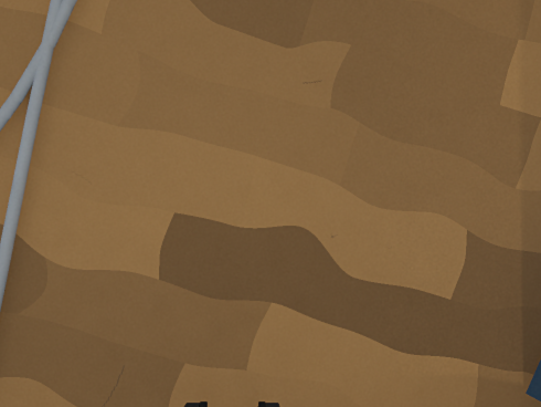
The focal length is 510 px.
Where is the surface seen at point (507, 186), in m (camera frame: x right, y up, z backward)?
(0.072, 0.005, -0.156)

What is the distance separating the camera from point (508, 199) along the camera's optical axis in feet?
0.511

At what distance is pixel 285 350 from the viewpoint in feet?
0.479

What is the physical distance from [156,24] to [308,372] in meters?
0.107

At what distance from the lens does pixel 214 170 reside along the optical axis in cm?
14.5

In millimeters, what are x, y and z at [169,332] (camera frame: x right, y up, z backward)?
(-28, -36, -142)

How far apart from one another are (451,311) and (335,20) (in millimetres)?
92

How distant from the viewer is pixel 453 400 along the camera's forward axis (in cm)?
15.1

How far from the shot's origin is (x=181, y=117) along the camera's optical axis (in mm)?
145

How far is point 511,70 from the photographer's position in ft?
0.516

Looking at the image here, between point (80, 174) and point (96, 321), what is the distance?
0.040m

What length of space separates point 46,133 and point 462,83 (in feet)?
0.397

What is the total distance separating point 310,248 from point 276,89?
0.047 m

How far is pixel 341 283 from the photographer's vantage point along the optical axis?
14.9 centimetres

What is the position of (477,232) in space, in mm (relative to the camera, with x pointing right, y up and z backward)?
(62, -9, -154)

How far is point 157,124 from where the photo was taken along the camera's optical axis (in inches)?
5.67

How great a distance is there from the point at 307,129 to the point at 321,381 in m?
0.072

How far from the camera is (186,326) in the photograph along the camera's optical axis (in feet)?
0.469
